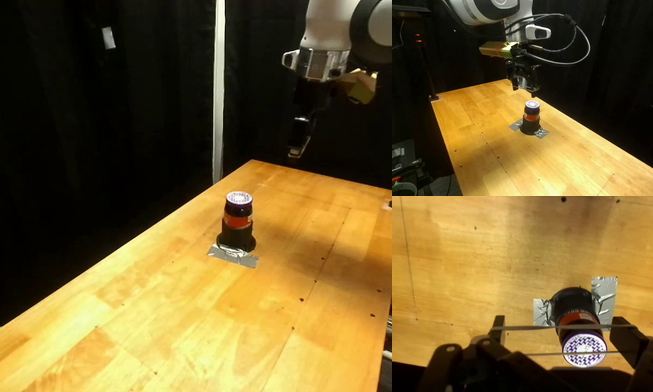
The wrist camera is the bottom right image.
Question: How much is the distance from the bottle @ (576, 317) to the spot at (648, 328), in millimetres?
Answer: 208 millimetres

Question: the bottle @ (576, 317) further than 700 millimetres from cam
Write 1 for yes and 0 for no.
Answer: 0

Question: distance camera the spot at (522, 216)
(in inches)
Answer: 14.3 inches

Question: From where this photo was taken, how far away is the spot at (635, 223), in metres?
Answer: 0.349 metres

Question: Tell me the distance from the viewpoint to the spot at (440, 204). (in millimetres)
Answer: 371 millimetres

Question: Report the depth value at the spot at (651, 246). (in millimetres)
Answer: 361 millimetres

